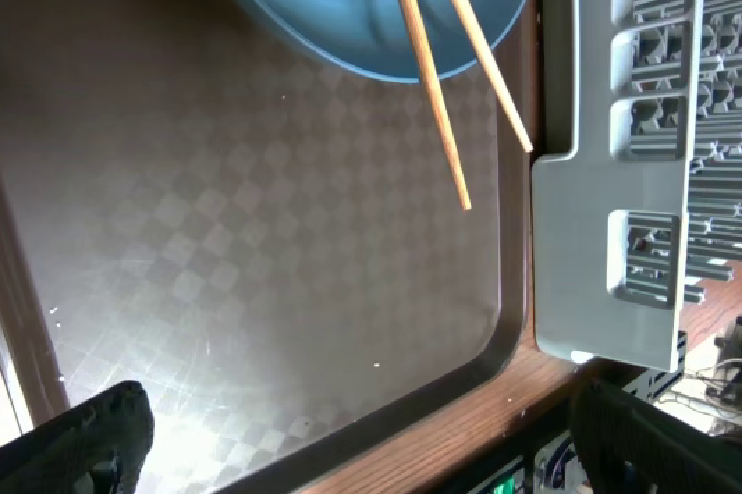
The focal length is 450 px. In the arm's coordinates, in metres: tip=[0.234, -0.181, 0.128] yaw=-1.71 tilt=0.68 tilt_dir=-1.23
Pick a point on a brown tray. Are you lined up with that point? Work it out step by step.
Brown tray: pixel (256, 202)
Going straight down, the gripper lands at: (182, 278)
Error right in the picture ≈ 0.037 m
Error up in the picture ≈ 0.033 m
Picture right, in the arm's axes = (cos(yaw), sin(yaw)) = (cos(-1.71), sin(-1.71)) = (-0.139, -0.990)
Picture up, in the arm's axes = (-sin(yaw), cos(yaw)) = (0.990, -0.139)
Move = error right * picture right + error up * picture up = 0.037 * (-0.139, -0.990) + 0.033 * (0.990, -0.139) = (0.028, -0.041) m
Target = tip + move = (0.234, -0.181) + (0.028, -0.041) = (0.262, -0.222) m
Length of the move = sqrt(0.028^2 + (-0.041)^2) = 0.050 m
Lined up (within 0.02 m)? 0.050 >= 0.02, so no
